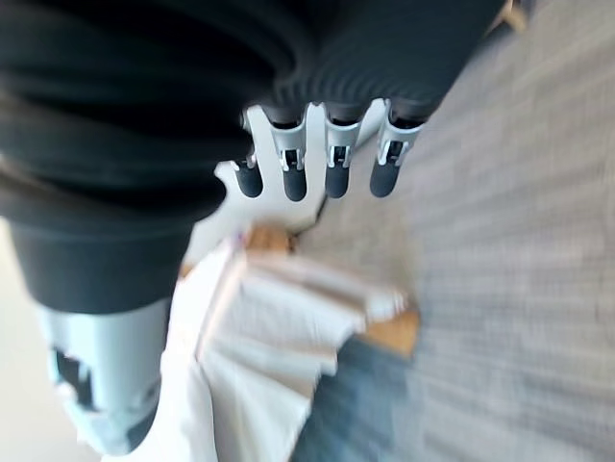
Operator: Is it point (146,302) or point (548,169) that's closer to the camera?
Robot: point (146,302)
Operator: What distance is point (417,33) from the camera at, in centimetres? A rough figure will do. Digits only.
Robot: 7
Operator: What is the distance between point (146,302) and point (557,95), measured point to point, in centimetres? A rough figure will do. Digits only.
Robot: 104
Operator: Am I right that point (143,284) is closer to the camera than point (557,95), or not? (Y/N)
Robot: Y
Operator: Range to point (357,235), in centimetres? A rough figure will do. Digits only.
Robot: 135
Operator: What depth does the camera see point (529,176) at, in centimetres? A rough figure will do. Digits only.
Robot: 74
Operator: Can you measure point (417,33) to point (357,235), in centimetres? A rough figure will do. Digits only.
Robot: 131
